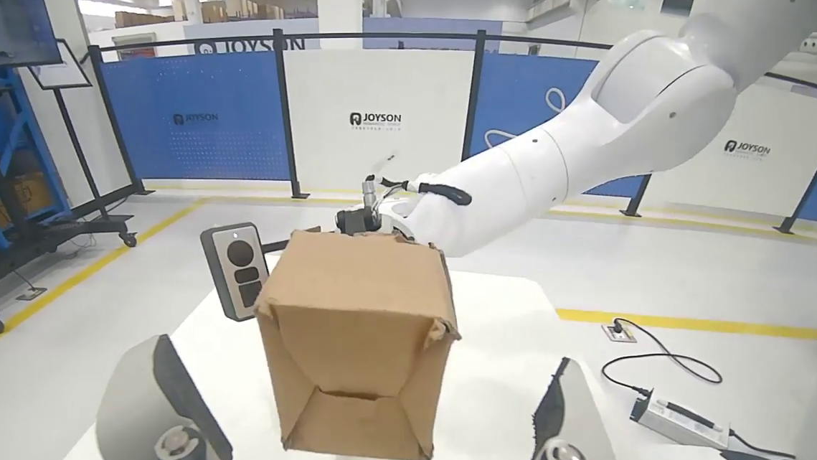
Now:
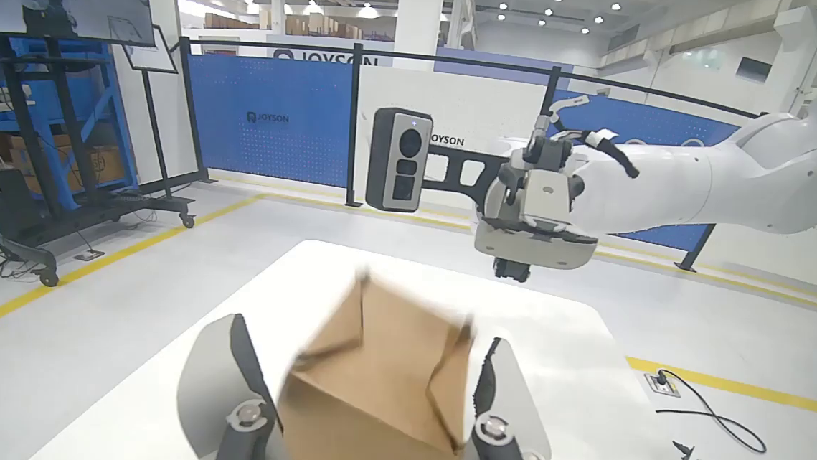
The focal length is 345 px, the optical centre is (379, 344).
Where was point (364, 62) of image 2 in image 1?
[288, 47]
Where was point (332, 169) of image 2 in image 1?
[272, 162]
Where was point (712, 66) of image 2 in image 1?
[637, 6]
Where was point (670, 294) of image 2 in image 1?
[618, 243]
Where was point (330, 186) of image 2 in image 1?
[273, 180]
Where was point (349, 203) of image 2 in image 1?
[296, 195]
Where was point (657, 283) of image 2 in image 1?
[605, 233]
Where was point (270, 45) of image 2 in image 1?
[188, 41]
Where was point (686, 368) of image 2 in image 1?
[639, 313]
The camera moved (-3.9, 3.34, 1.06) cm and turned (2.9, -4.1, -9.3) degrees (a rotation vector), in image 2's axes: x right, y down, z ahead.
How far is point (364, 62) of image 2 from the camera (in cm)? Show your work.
Same point in image 1: (288, 47)
Lens distortion: too large to triangulate
Estimated depth ≈ 250.6 cm
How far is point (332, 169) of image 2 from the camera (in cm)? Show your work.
Same point in image 1: (272, 162)
Lens distortion: small
Corrected for the turn = (272, 162) rotated by (-2.9, 4.1, 9.3) degrees = (329, 174)
Shift in y = 174 - 169 = 5 px, too small to triangulate
Estimated depth ≈ 294.2 cm
